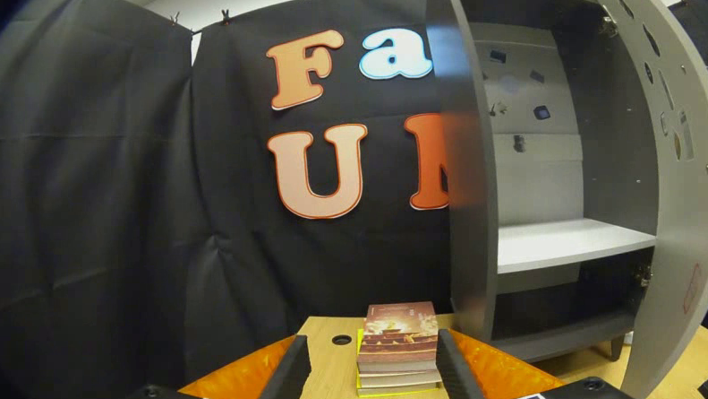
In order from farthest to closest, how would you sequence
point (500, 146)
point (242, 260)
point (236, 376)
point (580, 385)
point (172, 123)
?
point (242, 260) → point (172, 123) → point (500, 146) → point (236, 376) → point (580, 385)

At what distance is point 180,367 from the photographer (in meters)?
0.640

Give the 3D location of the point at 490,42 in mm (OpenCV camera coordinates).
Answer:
(356, -485, 605)

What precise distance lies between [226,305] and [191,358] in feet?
0.868

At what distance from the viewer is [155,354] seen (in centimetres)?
57.5

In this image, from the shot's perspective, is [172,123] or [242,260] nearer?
[172,123]

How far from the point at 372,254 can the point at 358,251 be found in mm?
46

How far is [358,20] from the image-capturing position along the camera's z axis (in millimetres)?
865

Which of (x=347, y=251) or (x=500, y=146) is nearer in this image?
(x=500, y=146)

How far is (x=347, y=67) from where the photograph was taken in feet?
2.868

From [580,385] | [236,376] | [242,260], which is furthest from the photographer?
[242,260]

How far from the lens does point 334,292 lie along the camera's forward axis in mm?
924

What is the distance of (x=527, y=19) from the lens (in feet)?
1.688

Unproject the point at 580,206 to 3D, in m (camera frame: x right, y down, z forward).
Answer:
(0.597, 0.015, 0.594)

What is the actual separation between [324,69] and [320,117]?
19.8 centimetres

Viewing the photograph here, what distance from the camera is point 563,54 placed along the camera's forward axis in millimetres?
538

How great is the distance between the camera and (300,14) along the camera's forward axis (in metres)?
0.889

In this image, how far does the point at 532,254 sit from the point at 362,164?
59.0 cm

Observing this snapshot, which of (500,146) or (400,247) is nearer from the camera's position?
(500,146)

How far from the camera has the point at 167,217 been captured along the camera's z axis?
30.03 inches

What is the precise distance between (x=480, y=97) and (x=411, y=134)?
0.494 meters

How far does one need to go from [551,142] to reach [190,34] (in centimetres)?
135.3

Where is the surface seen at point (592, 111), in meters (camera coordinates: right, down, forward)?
(0.570, -0.252, 0.487)
